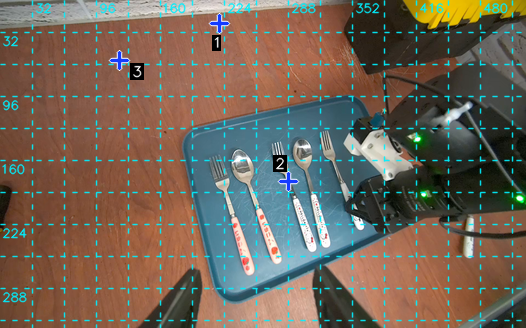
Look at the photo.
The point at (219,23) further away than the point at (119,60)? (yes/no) yes
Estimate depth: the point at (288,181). 32.6 centimeters
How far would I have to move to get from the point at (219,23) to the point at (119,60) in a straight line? 22.2 centimeters
